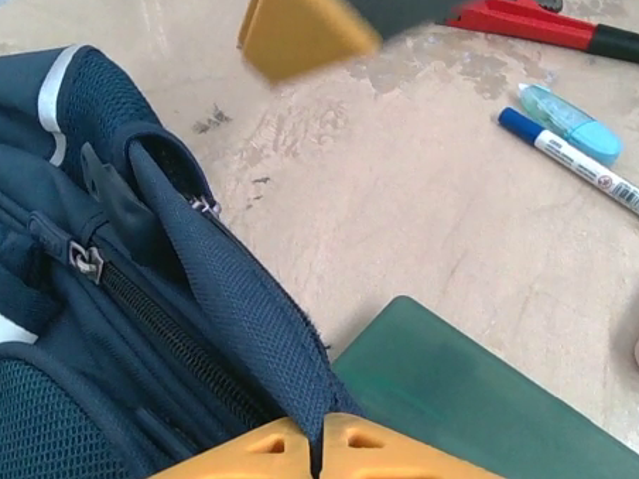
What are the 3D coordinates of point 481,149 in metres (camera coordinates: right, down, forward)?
(0.116, -0.065, 0.400)

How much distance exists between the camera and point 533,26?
481mm

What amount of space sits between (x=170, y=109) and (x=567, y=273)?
304 mm

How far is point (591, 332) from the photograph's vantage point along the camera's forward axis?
306mm

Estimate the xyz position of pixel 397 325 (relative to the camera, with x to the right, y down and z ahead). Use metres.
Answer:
(0.040, 0.044, 0.282)

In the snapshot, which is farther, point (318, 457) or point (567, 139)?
point (567, 139)

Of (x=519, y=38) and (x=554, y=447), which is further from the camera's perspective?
(x=519, y=38)

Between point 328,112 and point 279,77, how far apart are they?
0.294 metres

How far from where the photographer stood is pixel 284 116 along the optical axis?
421 mm

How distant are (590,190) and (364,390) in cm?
22.4

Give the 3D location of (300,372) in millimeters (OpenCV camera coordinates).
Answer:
(-3, 22, 92)

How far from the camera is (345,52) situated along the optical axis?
13.5 cm

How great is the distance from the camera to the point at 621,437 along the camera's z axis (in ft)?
0.887

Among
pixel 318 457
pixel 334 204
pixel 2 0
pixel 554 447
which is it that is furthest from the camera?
pixel 2 0

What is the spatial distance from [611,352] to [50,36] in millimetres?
504

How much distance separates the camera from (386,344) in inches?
10.86

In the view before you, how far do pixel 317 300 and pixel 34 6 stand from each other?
426mm

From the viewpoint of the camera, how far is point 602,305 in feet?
1.041

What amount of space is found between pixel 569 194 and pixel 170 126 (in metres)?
0.287

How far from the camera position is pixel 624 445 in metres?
0.245

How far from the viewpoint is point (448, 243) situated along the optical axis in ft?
1.130

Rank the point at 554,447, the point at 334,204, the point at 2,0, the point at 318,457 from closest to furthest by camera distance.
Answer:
the point at 318,457 → the point at 554,447 → the point at 334,204 → the point at 2,0

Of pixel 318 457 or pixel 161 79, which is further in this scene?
pixel 161 79
